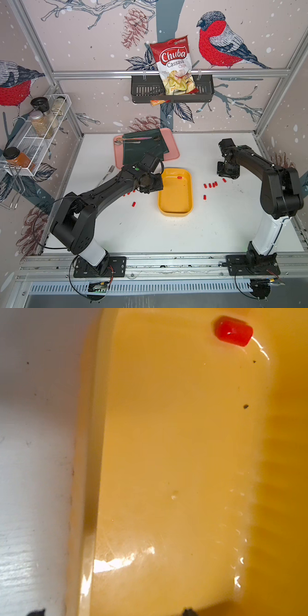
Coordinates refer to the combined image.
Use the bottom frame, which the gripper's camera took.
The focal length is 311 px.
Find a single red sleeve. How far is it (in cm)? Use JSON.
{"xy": [233, 331], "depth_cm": 19.3}
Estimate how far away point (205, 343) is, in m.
0.194
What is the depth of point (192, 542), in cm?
21.5
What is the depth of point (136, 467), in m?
0.191
